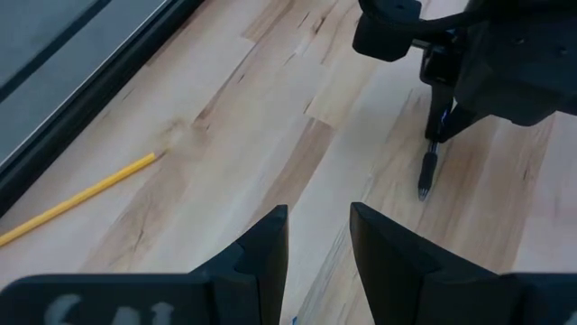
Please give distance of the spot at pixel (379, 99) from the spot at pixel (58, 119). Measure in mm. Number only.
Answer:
317
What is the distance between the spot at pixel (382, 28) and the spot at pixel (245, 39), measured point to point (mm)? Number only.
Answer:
182
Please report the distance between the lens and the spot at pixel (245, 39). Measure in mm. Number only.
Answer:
332
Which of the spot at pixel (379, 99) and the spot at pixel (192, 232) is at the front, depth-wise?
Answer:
spot at pixel (192, 232)
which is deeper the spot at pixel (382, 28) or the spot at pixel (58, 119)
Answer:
spot at pixel (58, 119)
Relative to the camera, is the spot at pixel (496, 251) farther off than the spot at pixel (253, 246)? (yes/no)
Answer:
yes
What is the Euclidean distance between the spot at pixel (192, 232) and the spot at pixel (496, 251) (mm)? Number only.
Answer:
251
